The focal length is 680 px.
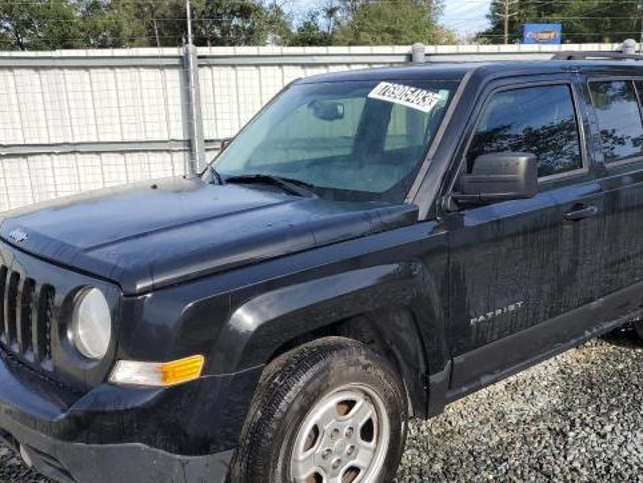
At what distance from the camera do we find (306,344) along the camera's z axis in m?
2.62

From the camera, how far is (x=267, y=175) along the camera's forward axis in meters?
3.50

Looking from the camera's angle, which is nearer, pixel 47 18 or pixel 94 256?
pixel 94 256

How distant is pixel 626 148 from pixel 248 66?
6827 millimetres

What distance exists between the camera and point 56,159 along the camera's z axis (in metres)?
9.77

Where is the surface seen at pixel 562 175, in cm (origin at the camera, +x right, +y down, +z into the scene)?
(128, -35, 354)

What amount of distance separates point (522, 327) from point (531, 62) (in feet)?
4.75

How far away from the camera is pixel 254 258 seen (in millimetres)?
2485

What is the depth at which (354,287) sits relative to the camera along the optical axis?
2.63m

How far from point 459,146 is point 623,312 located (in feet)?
6.00

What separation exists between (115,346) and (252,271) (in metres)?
0.53

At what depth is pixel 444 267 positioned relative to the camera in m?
2.97

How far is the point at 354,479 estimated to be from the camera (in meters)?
2.83

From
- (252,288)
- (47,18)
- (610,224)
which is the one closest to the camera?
(252,288)

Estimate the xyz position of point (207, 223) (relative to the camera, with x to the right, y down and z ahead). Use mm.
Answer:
(-455, -71, 2746)

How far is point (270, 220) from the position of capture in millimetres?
2747

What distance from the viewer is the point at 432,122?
10.5 ft

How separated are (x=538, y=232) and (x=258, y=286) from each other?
5.33 feet

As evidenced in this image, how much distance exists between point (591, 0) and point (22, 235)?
212ft

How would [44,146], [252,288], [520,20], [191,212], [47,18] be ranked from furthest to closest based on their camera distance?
[520,20], [47,18], [44,146], [191,212], [252,288]

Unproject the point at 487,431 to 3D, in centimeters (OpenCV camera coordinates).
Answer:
(91, 105, 365)

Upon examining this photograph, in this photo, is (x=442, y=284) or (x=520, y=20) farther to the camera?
(x=520, y=20)

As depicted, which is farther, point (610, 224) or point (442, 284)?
point (610, 224)
